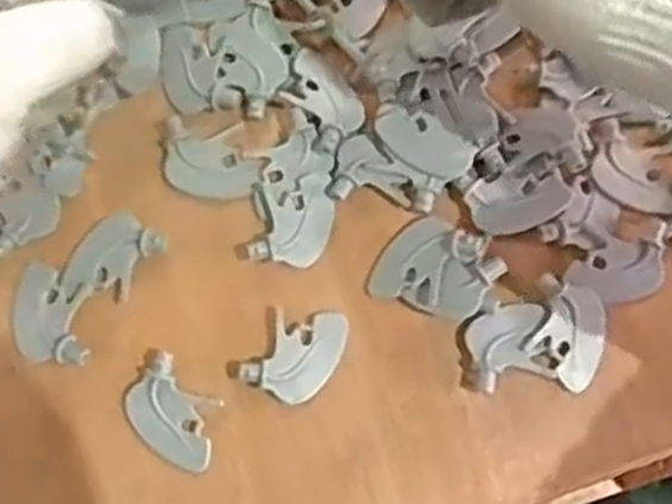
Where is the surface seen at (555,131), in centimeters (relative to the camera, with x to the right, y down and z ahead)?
(9.6, -5.3, 40.8)

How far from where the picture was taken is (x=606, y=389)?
0.394 metres

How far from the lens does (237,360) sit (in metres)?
0.391

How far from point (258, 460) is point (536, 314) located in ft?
0.437

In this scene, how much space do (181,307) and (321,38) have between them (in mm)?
139

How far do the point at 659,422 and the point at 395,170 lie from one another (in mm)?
155

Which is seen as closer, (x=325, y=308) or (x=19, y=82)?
(x=19, y=82)

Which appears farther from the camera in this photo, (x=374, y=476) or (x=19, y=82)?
(x=374, y=476)

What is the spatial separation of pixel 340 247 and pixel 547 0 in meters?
0.146

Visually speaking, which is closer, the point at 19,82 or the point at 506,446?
the point at 19,82

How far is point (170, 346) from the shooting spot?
1.288 feet

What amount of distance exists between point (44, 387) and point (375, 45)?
21.0 centimetres

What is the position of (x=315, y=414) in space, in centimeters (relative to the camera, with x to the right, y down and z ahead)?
(-0.9, 6.8, 38.7)

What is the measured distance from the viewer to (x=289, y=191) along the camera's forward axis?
15.97 inches

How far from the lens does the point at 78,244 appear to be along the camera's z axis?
0.399 m

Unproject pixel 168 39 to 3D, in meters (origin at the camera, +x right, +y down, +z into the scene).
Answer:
(-0.076, -0.097, 0.419)

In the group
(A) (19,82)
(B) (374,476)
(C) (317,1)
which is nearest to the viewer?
(A) (19,82)

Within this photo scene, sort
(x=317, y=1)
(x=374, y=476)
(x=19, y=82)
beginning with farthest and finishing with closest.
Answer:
(x=317, y=1) > (x=374, y=476) > (x=19, y=82)

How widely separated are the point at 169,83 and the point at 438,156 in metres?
0.125

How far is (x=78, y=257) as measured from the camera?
39.6cm

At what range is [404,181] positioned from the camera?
0.408 meters

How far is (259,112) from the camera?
41.2 cm

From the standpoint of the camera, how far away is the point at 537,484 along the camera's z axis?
388mm
